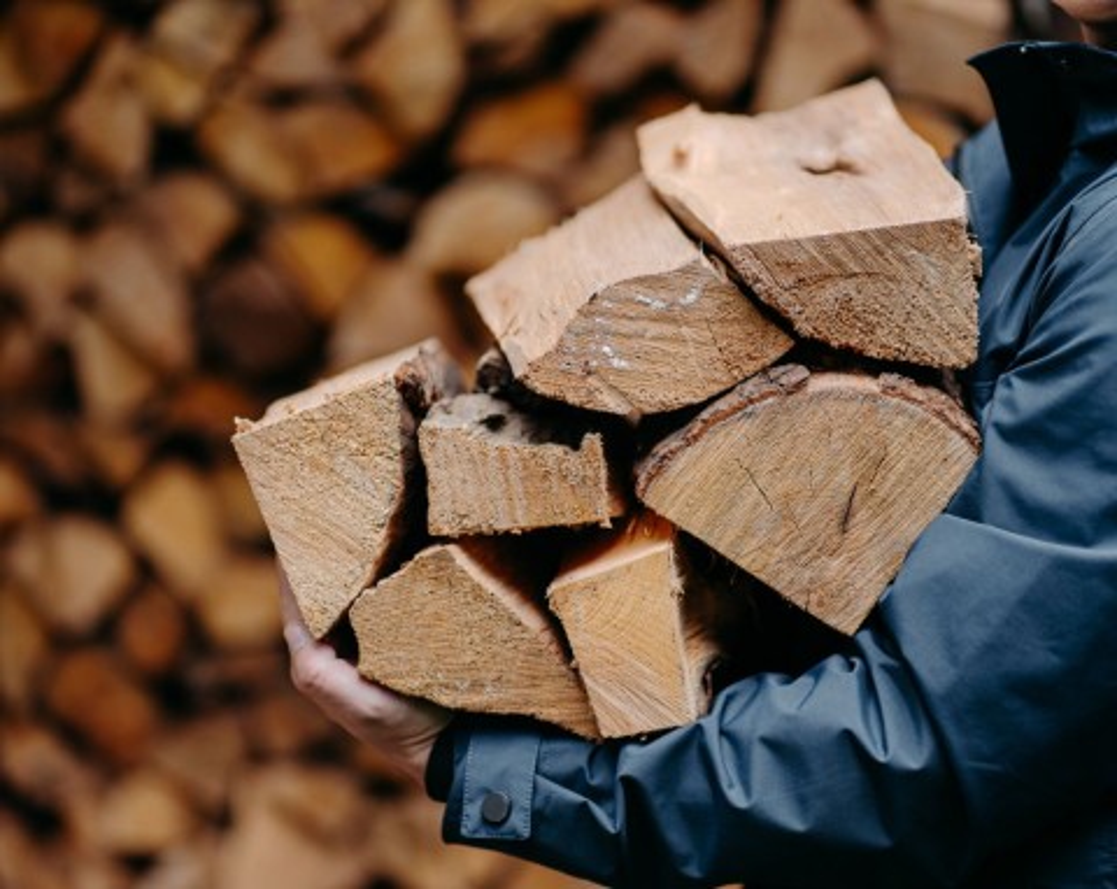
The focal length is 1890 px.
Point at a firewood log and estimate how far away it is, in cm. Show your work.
Position in the image: (815, 480)
Edge pixels: (641, 499), (971, 464)
Span in pixels = sqrt((971 - 641)^2 + (499 - 464)^2) = 332 px
Actual span: about 16.6 cm
Distance from the camera = focal length * actual span / span in pixels = 1890 * 16.6 / 332 = 94.5 cm
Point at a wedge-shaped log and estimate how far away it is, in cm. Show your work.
Position in the image: (829, 222)
Edge pixels: (666, 117), (976, 315)
Span in pixels = sqrt((976 - 666)^2 + (315 - 117)^2) = 368 px
Actual span: about 18.4 cm
Distance from the camera = focal length * actual span / span in pixels = 1890 * 18.4 / 368 = 94.5 cm
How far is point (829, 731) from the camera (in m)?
0.932
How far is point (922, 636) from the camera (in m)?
0.922
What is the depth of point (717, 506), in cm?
94.9
